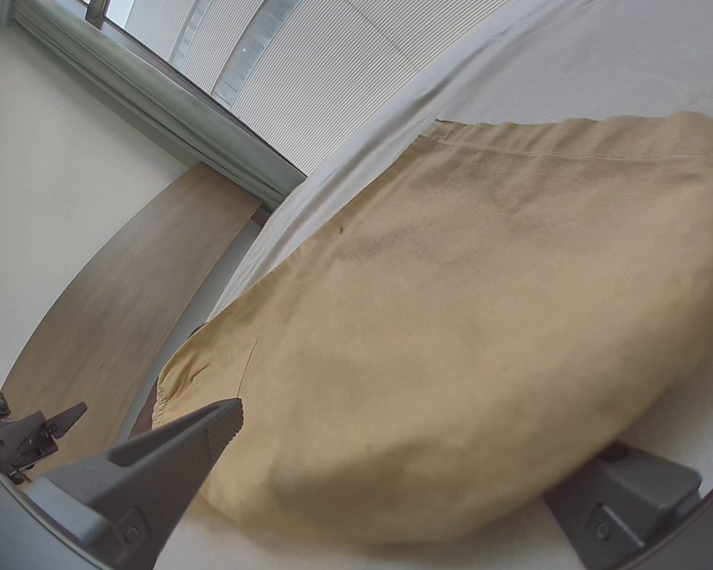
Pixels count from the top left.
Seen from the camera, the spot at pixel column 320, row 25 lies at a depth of 0.750 m.
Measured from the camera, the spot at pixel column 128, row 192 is 0.917 m away.
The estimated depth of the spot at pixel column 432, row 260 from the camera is 0.114 m.
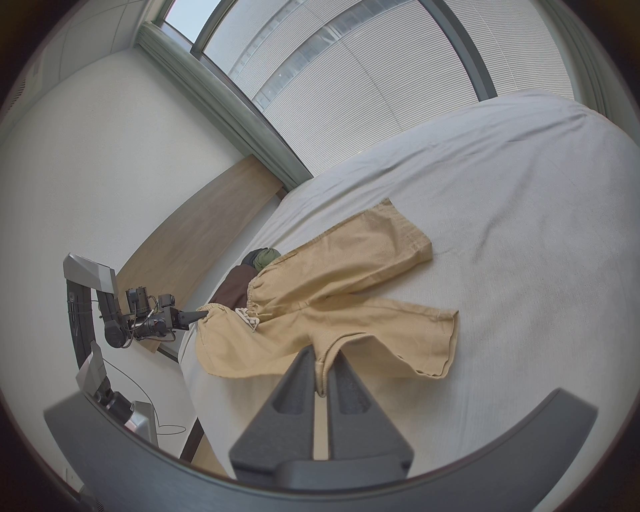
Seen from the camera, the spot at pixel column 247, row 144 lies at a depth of 1.182 m.
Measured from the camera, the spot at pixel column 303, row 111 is 1.015 m away.
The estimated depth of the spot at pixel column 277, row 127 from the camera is 1.155 m.
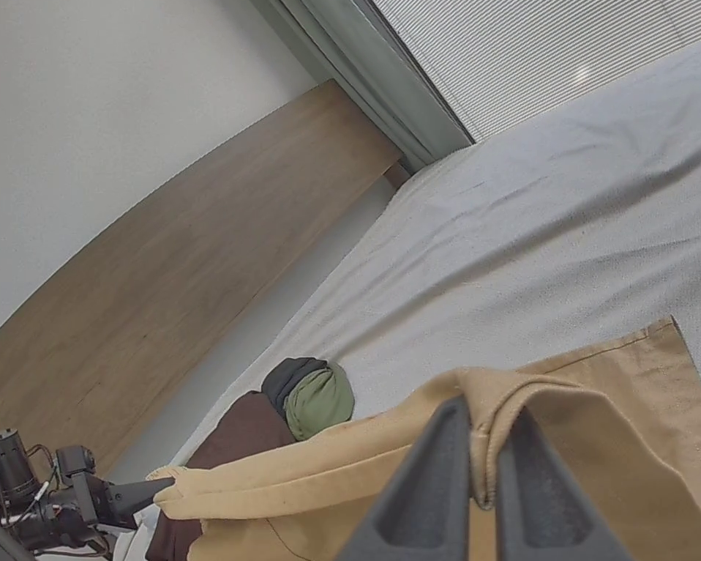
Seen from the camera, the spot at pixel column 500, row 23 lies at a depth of 0.879 m.
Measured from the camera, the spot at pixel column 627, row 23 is 0.644 m away.
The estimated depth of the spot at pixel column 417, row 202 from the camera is 1.040 m.
